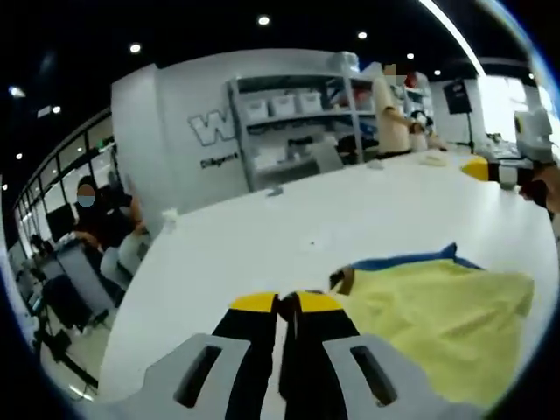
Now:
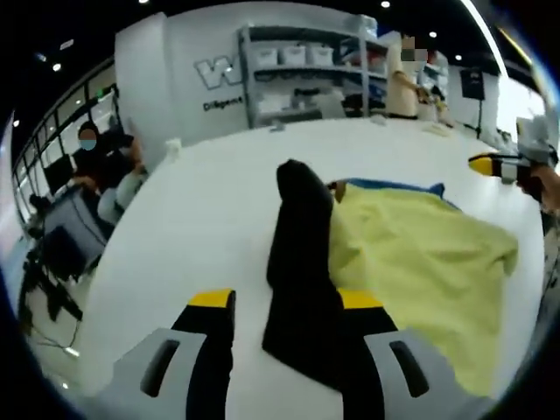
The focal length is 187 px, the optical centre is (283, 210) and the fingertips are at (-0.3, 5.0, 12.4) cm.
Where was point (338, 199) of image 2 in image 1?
[346, 292]
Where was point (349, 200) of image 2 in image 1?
[358, 290]
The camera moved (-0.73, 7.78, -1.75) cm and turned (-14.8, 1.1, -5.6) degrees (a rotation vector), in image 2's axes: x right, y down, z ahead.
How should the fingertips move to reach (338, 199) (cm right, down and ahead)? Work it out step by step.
Same point in image 1: (346, 292)
Lens distortion: too large to triangulate
Depth ≈ 28.9 cm
Right of the camera ≈ 8.7 cm
Down from the camera ≈ -1.7 cm
From the fingertips = (right, down, depth) - fingertips = (8.7, -1.7, 28.9) - (-0.3, 5.0, 12.4) = (9.0, -6.7, 16.5) cm
If I closed now, would that point be between the fingertips? no
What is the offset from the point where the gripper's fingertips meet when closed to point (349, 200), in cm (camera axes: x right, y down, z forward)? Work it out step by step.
Same point in image 1: (358, 290)
Lens distortion: too large to triangulate
Depth ≈ 28.6 cm
Right of the camera ≈ 10.5 cm
Down from the camera ≈ -1.6 cm
From the fingertips = (right, down, depth) - fingertips = (10.5, -1.6, 28.6) - (-0.3, 5.0, 12.4) = (10.8, -6.6, 16.2) cm
If I closed now, would that point be between the fingertips? no
